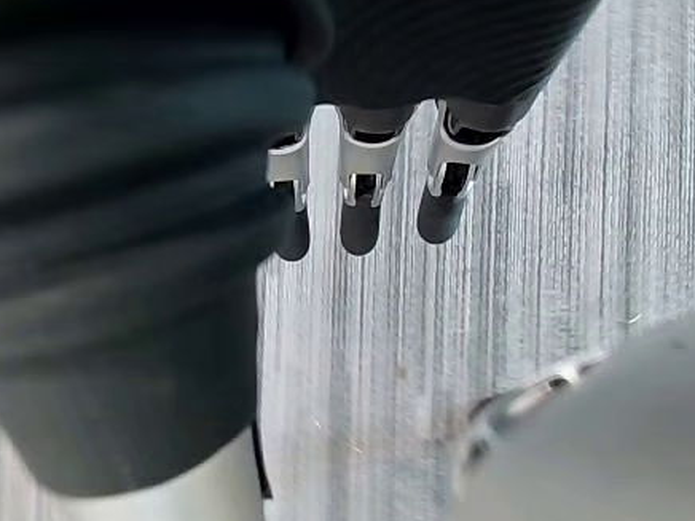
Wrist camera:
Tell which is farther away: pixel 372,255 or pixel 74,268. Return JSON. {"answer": "pixel 372,255"}
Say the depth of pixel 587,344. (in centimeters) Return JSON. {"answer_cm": 49.5}
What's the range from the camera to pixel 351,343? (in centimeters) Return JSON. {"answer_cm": 55.6}
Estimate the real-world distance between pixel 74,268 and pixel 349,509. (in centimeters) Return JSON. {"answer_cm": 56.5}
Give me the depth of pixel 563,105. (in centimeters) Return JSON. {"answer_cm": 52.5}
